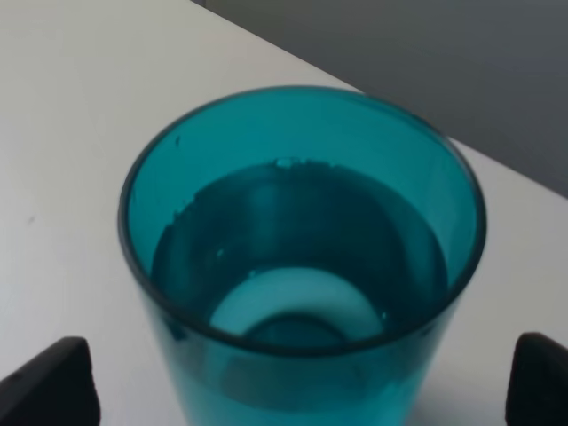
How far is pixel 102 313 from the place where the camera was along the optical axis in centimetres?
20.4

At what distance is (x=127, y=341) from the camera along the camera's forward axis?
19.6 centimetres

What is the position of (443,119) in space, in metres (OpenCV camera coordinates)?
(0.123, -0.075, 0.426)

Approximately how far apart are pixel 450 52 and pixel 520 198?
175mm

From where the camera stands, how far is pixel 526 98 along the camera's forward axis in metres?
0.365

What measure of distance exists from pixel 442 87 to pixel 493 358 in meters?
0.259

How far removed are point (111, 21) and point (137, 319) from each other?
0.217 meters

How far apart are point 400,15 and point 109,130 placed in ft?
0.777

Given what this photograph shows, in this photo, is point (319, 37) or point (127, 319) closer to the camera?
point (127, 319)

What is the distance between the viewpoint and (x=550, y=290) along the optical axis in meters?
0.220

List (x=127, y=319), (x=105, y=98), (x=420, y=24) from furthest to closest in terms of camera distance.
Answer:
(x=420, y=24), (x=105, y=98), (x=127, y=319)

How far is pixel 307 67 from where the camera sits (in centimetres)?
31.1

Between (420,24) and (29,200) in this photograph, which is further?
(420,24)

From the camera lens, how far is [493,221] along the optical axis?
24.3 cm

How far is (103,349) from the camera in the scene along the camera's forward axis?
19.4cm

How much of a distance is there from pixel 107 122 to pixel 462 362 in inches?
7.92

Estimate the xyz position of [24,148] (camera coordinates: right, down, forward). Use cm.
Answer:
(-12.6, -3.2, 26.4)

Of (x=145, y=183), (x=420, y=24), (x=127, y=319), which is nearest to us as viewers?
(x=145, y=183)

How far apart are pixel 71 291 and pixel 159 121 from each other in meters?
0.105

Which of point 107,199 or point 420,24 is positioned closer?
point 107,199

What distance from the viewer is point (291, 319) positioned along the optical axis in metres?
0.176

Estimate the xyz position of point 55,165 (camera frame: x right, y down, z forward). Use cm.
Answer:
(-10.8, -2.3, 25.6)

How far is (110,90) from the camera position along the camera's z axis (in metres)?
0.295
